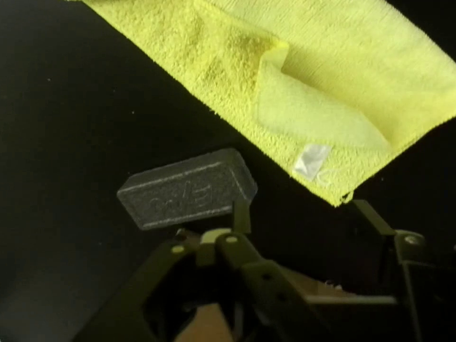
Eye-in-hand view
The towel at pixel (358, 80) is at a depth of 24.2 cm.
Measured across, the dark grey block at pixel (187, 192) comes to 5.6 cm.
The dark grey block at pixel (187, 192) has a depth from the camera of 31.5 cm.
